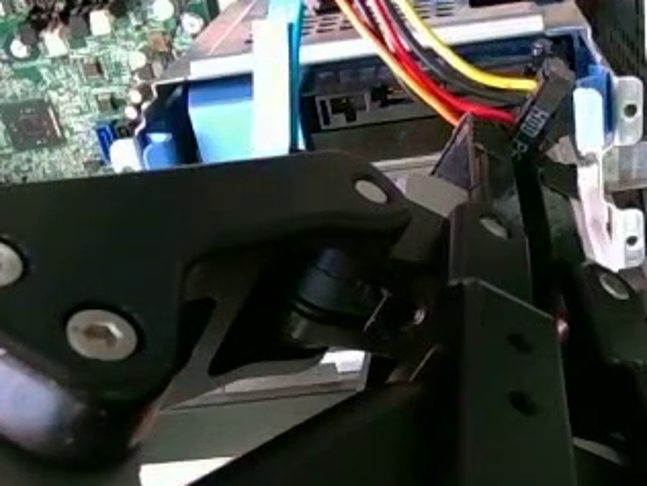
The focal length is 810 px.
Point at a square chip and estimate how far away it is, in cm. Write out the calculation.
Position in the image: (31, 122)
Opposite edges: (4, 128), (57, 121)
Size in pixels = sqrt((57 - 4)^2 + (128 - 121)^2) = 53 px
Real size: about 2.4 cm
Distance = focal length * real size / size in pixels = 810 * 2.4 / 53 = 36.7 cm
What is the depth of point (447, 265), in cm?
11.4
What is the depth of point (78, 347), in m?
0.069
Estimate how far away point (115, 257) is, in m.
0.080
